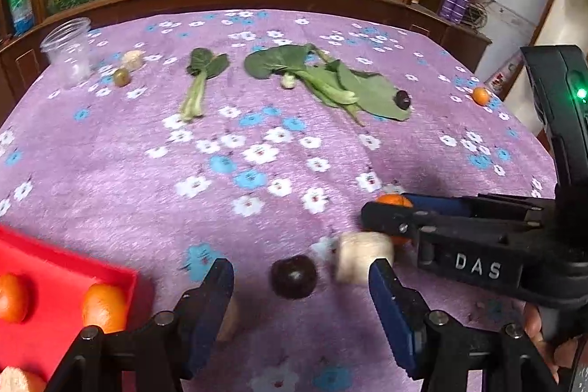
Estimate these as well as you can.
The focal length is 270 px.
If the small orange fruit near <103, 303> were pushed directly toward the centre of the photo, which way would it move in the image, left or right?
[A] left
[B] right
[B] right
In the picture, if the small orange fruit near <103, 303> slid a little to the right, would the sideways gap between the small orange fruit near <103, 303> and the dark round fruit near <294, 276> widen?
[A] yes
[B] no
[B] no
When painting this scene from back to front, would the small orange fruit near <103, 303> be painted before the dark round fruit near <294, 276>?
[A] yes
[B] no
[B] no
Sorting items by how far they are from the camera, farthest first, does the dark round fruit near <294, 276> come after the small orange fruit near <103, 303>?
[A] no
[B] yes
[A] no
